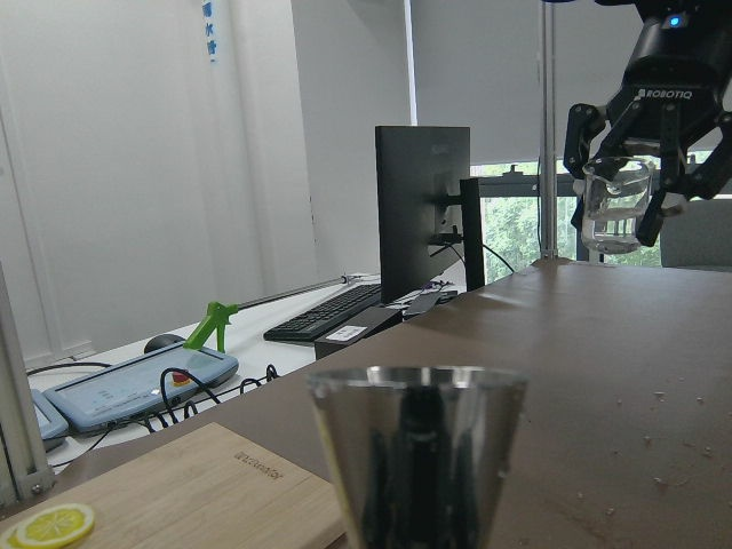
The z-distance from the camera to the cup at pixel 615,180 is 0.386 m.
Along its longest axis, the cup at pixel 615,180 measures 0.071 m.
